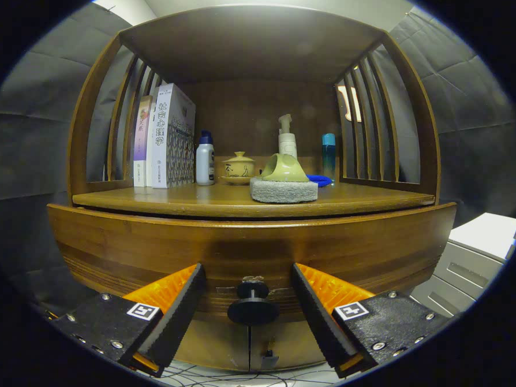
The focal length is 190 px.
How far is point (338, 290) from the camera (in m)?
0.092
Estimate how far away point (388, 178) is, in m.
0.298
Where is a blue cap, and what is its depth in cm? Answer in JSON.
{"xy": [328, 137], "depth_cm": 41.5}
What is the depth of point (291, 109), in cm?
51.1
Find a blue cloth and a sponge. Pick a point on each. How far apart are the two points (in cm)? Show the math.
Blue cloth: at (324, 181), depth ≈ 35.7 cm
Sponge: at (269, 191), depth ≈ 19.0 cm
Gap across the image ≈ 13.2 cm
Depth gap = 35.7 - 19.0 = 16.7 cm
Straight-line distance = sqrt(gap across the image^2 + depth gap^2) = sqrt(13.2^2 + 16.7^2) = 21.3 cm
